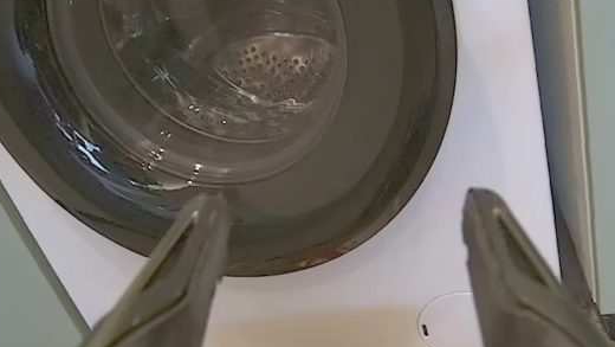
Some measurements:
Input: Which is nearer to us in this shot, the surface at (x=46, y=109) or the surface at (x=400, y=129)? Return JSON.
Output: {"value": "surface at (x=400, y=129)"}
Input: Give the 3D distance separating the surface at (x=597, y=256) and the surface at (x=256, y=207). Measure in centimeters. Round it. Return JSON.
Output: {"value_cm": 36}
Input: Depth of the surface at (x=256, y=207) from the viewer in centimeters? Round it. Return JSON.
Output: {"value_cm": 61}
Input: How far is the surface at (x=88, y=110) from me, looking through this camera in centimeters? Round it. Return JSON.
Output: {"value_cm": 62}
